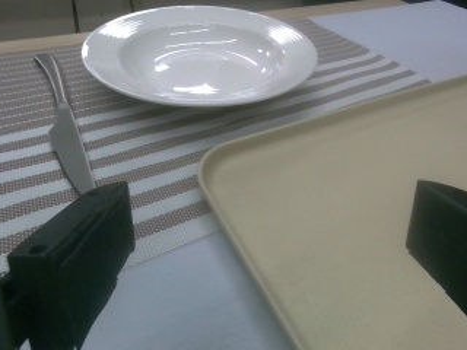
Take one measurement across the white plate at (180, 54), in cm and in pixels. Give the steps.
Physical size ~ 20.4 cm
Edge pixels: (82, 56), (315, 56)
Size in pixels = 315 - 82 = 233 px
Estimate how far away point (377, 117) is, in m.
0.278
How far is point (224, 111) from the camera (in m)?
0.274
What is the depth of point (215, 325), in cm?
15.1
